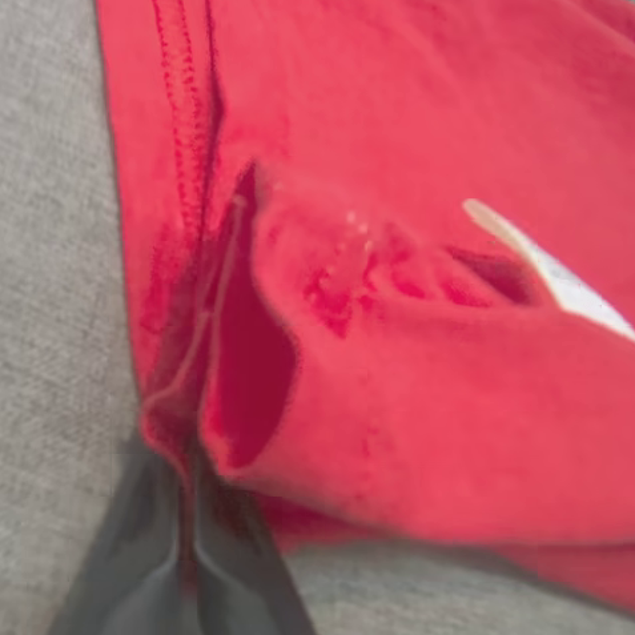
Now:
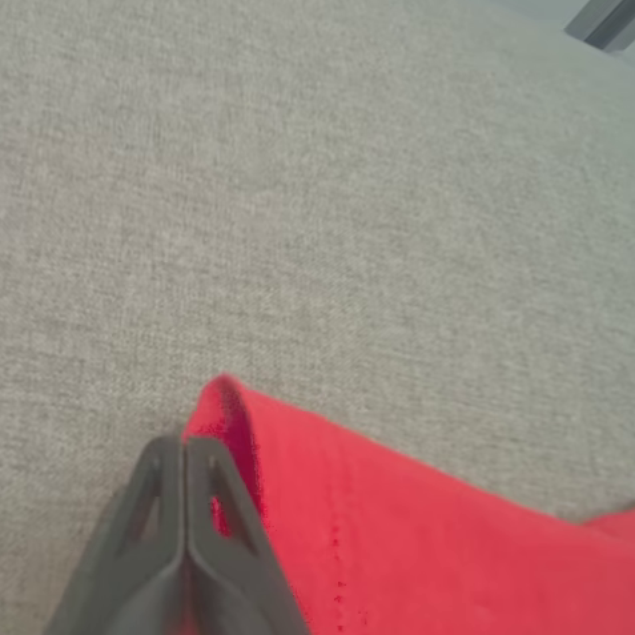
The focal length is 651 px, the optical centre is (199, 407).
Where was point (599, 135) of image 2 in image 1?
out of view
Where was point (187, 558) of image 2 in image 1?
on the gripper
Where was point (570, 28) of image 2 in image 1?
hidden
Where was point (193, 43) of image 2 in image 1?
out of view
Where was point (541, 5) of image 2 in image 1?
hidden
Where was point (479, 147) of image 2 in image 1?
out of view
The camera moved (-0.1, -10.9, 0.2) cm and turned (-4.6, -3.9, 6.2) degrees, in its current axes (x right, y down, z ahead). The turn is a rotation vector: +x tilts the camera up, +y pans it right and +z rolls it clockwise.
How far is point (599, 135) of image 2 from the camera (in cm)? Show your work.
In image 1: out of view, so can't triangulate
Depth by eye ≈ 23.4 cm
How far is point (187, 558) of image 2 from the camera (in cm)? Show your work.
In image 1: it moves with the camera, so can't triangulate
Depth by eye ≈ 7.9 cm
